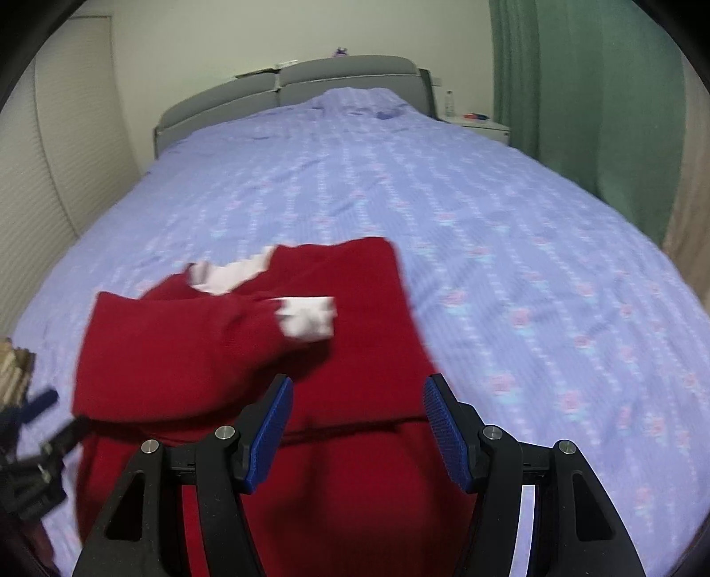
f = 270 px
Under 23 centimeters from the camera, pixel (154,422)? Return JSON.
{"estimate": true}

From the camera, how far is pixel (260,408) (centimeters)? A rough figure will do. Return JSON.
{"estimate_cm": 9}

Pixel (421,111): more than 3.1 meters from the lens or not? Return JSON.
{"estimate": false}

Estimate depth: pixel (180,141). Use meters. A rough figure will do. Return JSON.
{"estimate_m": 1.12}

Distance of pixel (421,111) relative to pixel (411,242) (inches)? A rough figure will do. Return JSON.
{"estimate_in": 60}

